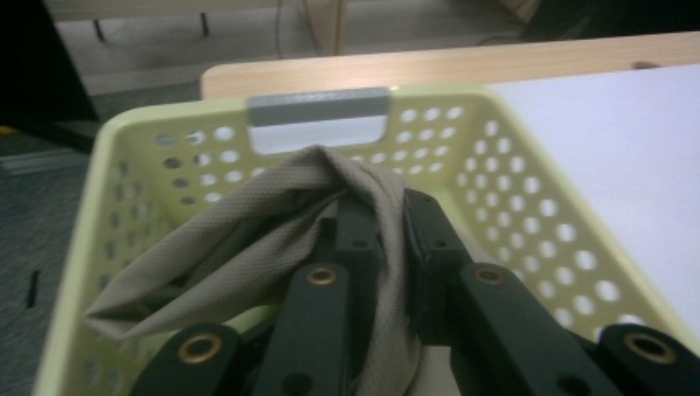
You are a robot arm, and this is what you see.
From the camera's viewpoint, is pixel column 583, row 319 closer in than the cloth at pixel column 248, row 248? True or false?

False

